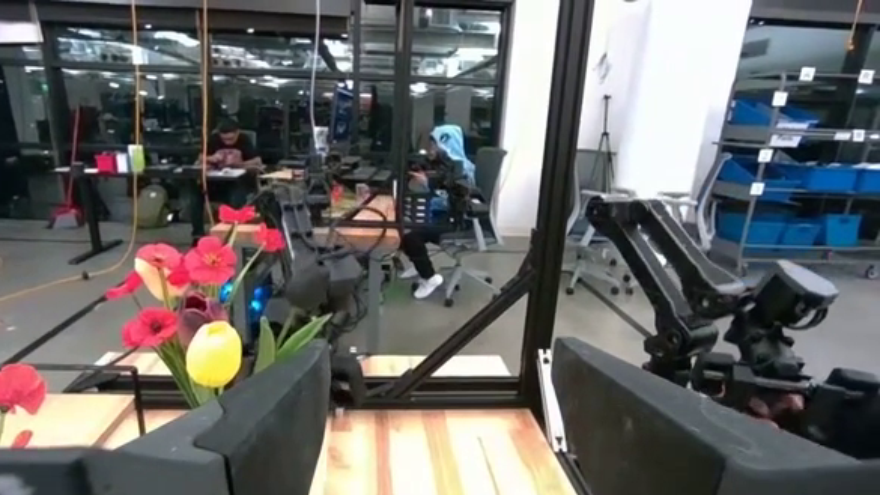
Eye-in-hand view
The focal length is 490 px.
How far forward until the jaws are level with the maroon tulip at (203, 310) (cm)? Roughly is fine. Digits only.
36
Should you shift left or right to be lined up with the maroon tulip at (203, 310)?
left
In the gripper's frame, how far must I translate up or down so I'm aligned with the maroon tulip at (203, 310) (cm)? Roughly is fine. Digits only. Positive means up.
-15
